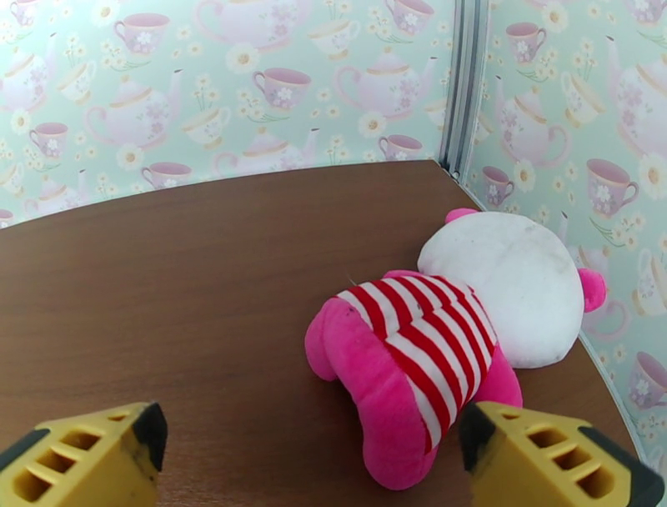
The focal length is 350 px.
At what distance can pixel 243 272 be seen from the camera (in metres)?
0.287

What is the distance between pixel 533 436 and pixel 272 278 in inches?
9.25

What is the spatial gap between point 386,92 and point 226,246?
0.964 feet

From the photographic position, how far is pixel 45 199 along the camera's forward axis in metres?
0.386

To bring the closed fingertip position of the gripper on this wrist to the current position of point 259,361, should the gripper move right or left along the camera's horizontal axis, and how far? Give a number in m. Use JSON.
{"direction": "left", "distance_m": 0.041}

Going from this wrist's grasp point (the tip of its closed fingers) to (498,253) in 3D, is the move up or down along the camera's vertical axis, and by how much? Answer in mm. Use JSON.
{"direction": "up", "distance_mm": 50}

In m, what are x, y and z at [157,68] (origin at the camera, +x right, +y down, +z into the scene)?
(-0.194, -0.223, 0.338)

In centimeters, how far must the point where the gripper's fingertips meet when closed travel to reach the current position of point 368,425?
6.4

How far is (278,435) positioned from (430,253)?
147 millimetres

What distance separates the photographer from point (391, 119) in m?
0.450

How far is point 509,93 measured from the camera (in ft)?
1.179

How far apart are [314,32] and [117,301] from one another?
364mm

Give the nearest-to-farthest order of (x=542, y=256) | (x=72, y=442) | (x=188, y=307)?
1. (x=72, y=442)
2. (x=542, y=256)
3. (x=188, y=307)

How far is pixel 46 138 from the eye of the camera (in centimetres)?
33.6

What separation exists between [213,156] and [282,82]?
130 mm

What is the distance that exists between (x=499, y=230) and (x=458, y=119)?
0.316 m

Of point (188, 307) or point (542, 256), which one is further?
point (188, 307)

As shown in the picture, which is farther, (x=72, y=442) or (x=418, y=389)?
(x=418, y=389)

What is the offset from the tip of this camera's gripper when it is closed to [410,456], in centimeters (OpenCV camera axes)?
(3.9, 4.1, 4.5)

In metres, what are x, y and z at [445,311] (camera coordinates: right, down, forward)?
(0.060, 0.026, 0.159)

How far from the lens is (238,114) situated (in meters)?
0.401

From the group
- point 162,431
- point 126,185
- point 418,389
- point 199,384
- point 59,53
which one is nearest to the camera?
point 162,431

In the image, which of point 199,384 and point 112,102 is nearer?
point 199,384

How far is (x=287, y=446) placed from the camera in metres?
0.177

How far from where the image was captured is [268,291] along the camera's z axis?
27.1 centimetres

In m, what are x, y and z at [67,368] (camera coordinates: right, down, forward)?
(-0.194, 0.086, 0.203)

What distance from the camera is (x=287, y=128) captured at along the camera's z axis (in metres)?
0.427
